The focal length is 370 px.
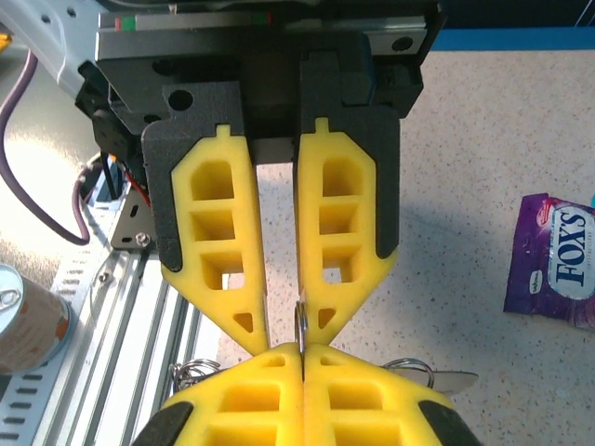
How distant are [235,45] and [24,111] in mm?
551

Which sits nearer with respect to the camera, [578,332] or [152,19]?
[152,19]

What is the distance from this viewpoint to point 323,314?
0.330 feet

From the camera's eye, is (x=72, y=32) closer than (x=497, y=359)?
Yes

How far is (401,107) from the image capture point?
0.423 ft

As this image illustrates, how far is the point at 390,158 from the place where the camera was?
0.10 m

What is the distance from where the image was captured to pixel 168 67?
0.325ft

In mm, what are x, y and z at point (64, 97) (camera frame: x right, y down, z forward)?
(-330, -183, 508)

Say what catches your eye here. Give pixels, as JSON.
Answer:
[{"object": "keyring", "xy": [300, 327]}]

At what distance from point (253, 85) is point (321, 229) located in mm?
45

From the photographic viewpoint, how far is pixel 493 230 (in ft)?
1.20

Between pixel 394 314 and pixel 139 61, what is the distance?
0.29 m

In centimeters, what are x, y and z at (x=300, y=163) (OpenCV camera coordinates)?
(0.0, -1.7, 9.8)

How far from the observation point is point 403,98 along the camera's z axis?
4.92 inches

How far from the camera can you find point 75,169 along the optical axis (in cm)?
43.5

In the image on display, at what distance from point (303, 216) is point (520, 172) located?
0.40m

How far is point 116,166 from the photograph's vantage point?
0.43m

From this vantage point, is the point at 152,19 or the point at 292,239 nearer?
the point at 152,19
